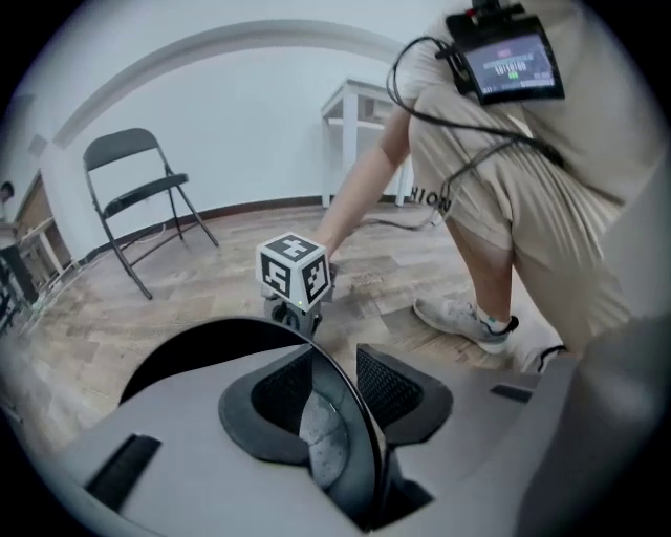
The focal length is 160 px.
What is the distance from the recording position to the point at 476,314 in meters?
0.329

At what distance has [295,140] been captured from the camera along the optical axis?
38.90 inches

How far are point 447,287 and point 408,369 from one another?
0.613 meters

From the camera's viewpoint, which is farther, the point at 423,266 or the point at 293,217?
the point at 293,217

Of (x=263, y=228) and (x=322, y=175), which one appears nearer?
(x=263, y=228)

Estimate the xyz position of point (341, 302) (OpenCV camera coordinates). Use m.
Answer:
(0.011, 0.108, 0.480)

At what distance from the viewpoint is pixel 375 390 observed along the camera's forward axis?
0.272 feet

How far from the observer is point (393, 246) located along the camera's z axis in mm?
769

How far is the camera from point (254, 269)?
1.989 feet

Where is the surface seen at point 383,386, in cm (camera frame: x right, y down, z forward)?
(2.6, 6.9, 7.7)

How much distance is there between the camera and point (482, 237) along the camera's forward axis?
0.735 ft

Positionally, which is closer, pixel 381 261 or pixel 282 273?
pixel 282 273

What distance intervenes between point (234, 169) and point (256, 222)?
52.0 cm

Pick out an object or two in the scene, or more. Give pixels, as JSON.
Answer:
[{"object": "folding chair", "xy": [135, 193]}, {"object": "white table", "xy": [363, 105]}]

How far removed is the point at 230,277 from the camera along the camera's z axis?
22.04 inches

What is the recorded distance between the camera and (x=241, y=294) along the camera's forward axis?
0.496 metres

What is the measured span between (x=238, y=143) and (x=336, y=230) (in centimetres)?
127.7

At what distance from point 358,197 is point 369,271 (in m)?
0.357
